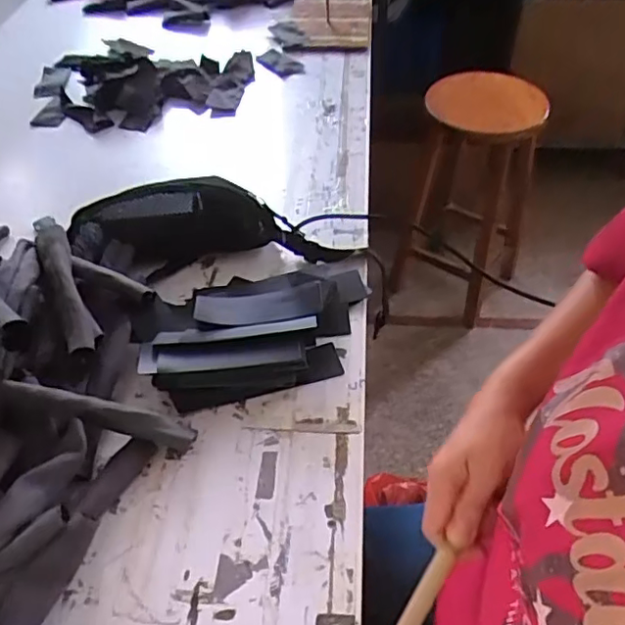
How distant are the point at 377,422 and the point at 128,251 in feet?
3.11

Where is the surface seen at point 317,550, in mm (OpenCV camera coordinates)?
(5, 215, 530)

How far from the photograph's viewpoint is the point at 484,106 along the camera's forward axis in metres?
1.34

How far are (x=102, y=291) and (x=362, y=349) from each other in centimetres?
30.8

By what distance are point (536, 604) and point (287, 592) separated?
262 mm

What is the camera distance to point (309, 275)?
2.364 ft

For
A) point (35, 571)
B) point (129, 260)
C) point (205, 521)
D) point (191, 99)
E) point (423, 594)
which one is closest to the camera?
point (423, 594)

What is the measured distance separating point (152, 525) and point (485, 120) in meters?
1.12

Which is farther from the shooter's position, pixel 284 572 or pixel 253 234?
pixel 253 234

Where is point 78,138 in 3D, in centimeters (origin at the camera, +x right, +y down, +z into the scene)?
(-44.1, -32.8, 110.4)

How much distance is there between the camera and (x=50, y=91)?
110.5 cm

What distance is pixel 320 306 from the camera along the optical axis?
0.68 metres

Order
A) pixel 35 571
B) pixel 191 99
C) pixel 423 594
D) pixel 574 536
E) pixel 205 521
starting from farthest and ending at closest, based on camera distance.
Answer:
pixel 191 99 > pixel 205 521 > pixel 35 571 > pixel 423 594 > pixel 574 536

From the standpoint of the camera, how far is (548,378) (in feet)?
1.56

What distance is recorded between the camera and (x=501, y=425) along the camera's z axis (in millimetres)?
456

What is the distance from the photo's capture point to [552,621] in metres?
0.29

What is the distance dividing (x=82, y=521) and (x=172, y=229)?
415 mm

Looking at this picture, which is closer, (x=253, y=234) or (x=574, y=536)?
(x=574, y=536)

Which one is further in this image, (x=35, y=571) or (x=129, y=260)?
(x=129, y=260)

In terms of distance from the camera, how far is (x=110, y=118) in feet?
3.44

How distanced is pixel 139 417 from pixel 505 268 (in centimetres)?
148.6

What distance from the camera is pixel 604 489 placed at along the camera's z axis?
279mm

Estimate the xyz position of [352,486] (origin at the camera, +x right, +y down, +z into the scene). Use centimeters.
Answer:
(3.9, 16.9, 56.8)
